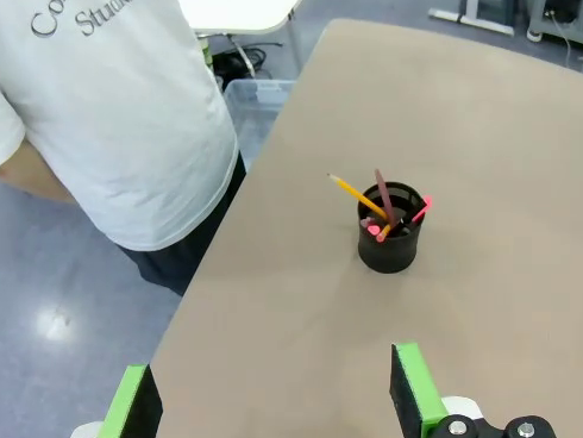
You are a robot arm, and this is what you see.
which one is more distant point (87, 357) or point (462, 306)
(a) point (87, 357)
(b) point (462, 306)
(a) point (87, 357)

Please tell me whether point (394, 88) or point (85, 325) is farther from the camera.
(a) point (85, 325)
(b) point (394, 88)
(a) point (85, 325)

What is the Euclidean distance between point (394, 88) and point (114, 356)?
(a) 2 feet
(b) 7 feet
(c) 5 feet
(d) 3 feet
(c) 5 feet

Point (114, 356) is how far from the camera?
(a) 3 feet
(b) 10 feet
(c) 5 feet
(c) 5 feet

